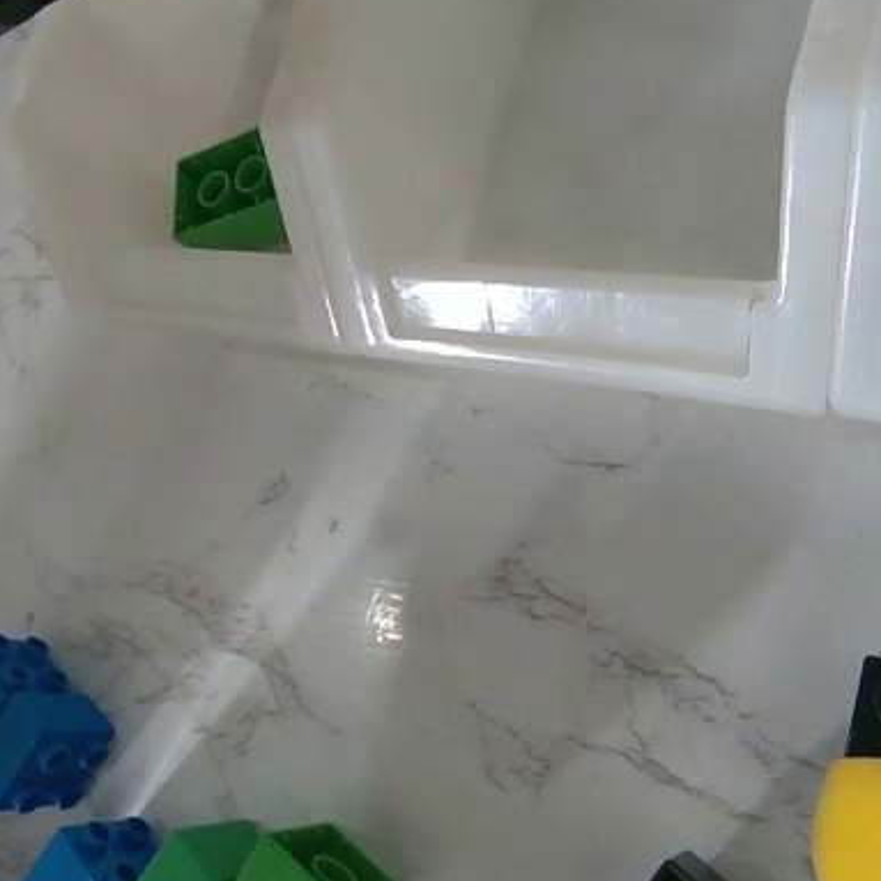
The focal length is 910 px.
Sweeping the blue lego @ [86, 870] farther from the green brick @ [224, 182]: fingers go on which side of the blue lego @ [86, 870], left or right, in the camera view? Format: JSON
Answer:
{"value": "right"}
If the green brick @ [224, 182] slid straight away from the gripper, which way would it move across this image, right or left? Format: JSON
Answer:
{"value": "left"}
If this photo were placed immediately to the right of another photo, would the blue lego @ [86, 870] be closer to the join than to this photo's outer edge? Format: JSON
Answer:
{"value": "yes"}
